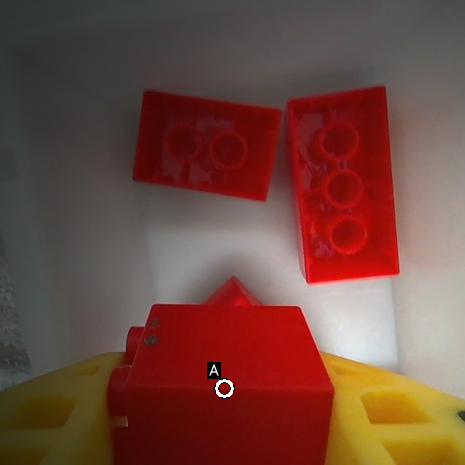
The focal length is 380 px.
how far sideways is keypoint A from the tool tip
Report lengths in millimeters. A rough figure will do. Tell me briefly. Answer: It comes to 2 mm right.
